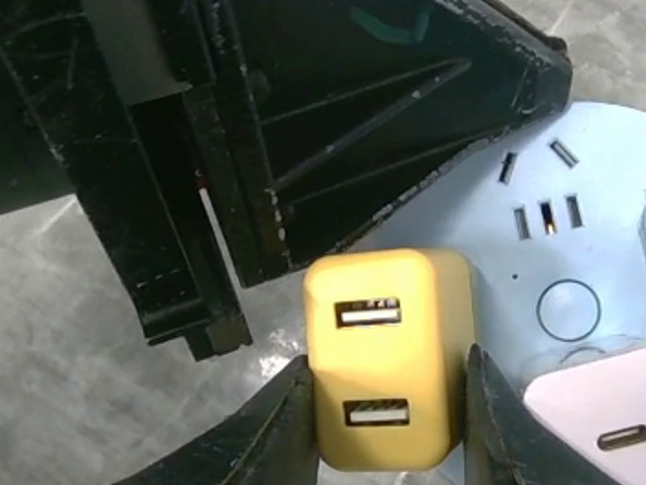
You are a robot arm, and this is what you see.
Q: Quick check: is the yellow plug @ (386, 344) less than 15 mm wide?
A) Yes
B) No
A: B)
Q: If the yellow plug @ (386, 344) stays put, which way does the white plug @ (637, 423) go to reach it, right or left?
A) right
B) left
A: B)
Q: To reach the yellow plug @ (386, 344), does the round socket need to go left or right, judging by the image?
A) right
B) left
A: B)
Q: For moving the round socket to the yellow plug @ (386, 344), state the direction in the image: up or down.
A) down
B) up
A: A)
